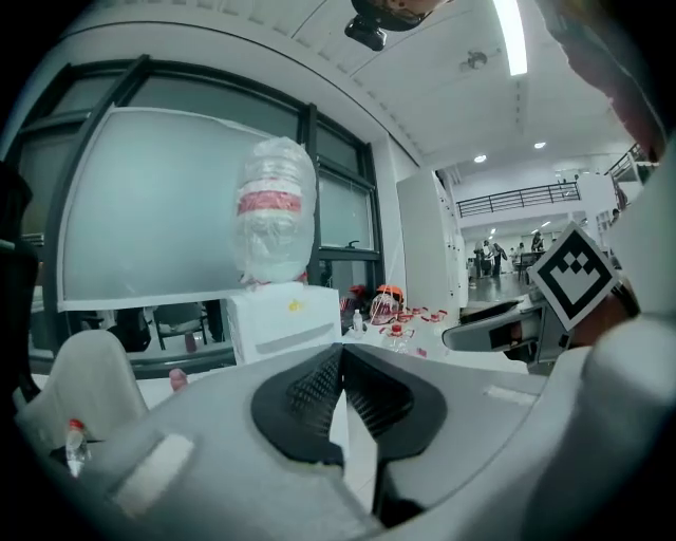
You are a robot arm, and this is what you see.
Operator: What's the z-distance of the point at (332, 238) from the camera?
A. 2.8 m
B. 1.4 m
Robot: B.
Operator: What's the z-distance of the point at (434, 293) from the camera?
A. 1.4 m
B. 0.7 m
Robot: A.
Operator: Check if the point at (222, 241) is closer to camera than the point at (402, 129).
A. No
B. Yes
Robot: B.
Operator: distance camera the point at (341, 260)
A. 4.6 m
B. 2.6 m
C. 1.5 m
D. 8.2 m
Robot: C.
